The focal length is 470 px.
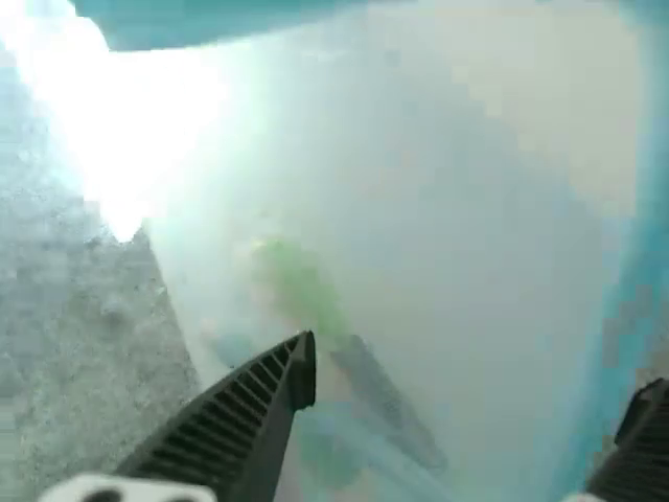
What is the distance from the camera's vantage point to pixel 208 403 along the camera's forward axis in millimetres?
96

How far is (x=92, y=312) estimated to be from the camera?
0.945ft

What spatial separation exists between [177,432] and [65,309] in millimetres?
241

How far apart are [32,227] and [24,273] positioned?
3.5cm

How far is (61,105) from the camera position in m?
0.37

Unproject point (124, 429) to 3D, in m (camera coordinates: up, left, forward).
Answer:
(-0.097, 0.120, 0.259)

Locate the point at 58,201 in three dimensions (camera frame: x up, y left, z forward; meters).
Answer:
(0.034, 0.196, 0.325)

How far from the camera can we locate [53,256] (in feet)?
0.99

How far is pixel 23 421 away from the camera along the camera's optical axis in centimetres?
25.1

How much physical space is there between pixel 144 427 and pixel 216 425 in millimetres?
201

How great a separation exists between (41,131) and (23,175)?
0.04m

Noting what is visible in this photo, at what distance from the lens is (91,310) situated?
11.35 inches

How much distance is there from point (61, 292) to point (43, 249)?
0.04 m

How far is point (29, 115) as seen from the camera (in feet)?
1.20

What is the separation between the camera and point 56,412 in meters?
0.26

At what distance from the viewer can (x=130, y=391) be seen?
0.884 feet

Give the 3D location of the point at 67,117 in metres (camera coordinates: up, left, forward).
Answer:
(0.104, 0.216, 0.369)
